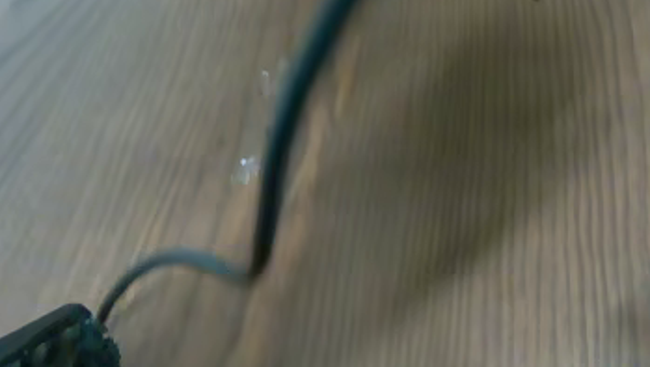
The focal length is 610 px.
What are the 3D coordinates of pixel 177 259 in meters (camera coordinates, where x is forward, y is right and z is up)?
(0.300, -0.068, -0.035)

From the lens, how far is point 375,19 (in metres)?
0.356

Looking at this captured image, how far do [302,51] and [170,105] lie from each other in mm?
83

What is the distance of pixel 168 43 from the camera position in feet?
1.310

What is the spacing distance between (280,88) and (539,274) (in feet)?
0.585

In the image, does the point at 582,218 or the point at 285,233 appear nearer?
the point at 582,218

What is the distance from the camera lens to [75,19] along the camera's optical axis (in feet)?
1.459

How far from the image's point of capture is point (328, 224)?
0.285 m

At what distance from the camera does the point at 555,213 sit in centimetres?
25.3

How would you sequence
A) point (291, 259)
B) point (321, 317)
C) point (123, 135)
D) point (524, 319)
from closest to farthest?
point (524, 319)
point (321, 317)
point (291, 259)
point (123, 135)

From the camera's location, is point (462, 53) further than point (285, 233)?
Yes

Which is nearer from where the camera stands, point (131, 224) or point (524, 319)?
point (524, 319)

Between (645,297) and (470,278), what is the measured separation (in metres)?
0.068

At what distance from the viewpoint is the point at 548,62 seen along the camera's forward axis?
30.0cm

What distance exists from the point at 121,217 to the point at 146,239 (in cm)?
2.3

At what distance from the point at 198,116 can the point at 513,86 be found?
17.6cm

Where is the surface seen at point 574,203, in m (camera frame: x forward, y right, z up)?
(0.253, 0.108, -0.009)

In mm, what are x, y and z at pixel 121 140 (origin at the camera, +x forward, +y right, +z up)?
(359, -114, 25)

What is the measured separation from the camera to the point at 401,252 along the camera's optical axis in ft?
0.873

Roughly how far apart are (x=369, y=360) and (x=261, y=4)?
248 millimetres

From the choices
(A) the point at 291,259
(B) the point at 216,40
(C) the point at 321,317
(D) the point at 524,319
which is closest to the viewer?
(D) the point at 524,319

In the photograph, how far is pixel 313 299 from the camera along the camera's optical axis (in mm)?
266

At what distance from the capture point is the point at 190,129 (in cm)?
34.7
